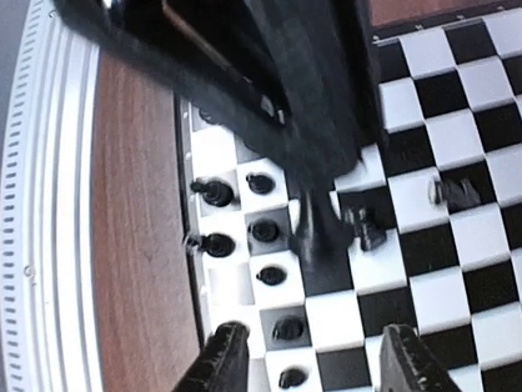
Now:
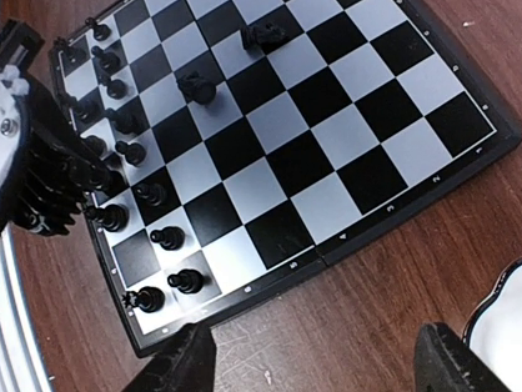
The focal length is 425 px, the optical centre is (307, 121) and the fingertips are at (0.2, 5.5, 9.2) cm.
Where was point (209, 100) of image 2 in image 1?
[374, 246]
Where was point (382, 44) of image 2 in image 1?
out of view
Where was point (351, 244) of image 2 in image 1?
out of view
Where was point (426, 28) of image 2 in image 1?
out of view
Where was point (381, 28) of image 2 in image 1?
out of view
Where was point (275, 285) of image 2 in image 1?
out of view
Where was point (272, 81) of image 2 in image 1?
[448, 249]
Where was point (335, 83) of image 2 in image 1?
[510, 274]
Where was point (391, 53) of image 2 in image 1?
out of view
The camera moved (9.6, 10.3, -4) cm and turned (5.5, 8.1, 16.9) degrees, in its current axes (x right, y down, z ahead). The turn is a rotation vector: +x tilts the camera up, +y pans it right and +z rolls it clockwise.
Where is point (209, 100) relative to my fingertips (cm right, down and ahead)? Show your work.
Match in image 1: (374, 246)
Lens distortion: small
Corrected for the turn = (374, 246) rotated by (-5.5, -8.1, -16.9) degrees = (355, 272)
Parallax in y = 272 − 100 = 172 px
Pixels from centre = 272 − 121 = 151 px
Depth = (focal length × move down − pixels from centre × move ahead) ÷ parallax = (425 × 10.3 − 151 × (-4)) ÷ 172 = (4377.5 − (-604)) ÷ 172 = 4981.5 ÷ 172 = 29.0 cm
Right of the camera = (x − centre x) × depth ÷ focal length = (209 − 307) × 29.0 ÷ 425 = -6.7 cm
Down from the camera = (y − centre y) × depth ÷ focal length = (100 − 121) × 29.0 ÷ 425 = -1.4 cm
From the fingertips = (right, down, depth) − fingertips = (-6.7, -1.4, 29.0) − (0.2, 5.5, 9.2) = (-6.9, -6.9, 19.8) cm
Would closing now pinch that exact spot? no
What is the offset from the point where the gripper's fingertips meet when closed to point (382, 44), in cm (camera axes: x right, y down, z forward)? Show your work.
Match in image 1: out of view, so can't triangulate
Depth by eye ≈ 27.3 cm
Right of the camera ≈ 4.9 cm
Down from the camera ≈ -5.1 cm
From the fingertips = (right, down, depth) − fingertips = (4.9, -5.1, 27.3) − (0.2, 5.5, 9.2) = (4.7, -10.6, 18.1) cm
Would closing now pinch that exact spot? no
